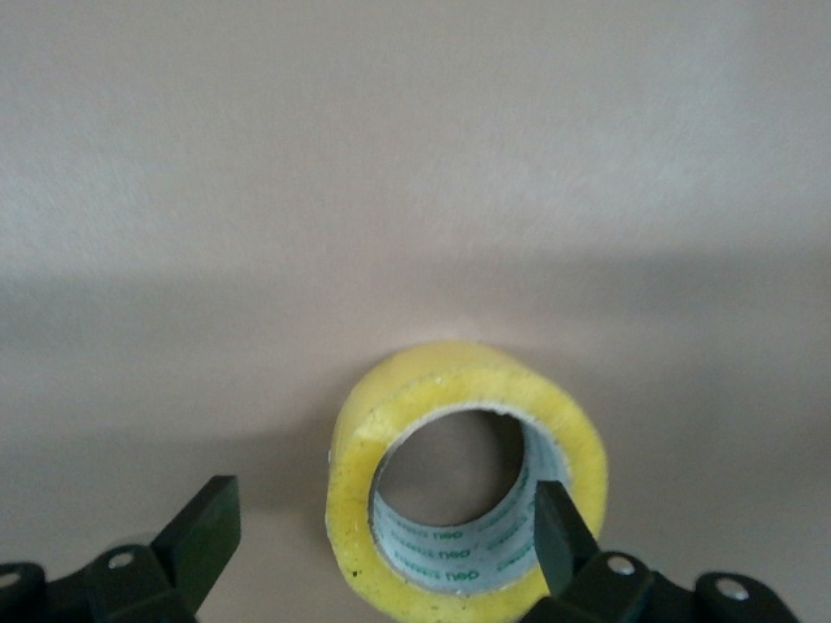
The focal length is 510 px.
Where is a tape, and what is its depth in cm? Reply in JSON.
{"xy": [471, 571], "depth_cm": 20.1}
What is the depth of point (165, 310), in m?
0.208
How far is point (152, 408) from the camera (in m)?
0.213
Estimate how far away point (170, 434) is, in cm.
21.5
